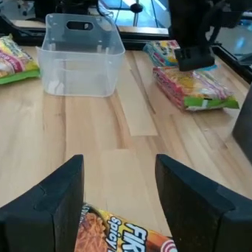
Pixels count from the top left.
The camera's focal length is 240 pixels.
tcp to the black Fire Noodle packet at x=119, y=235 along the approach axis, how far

5.6 cm.

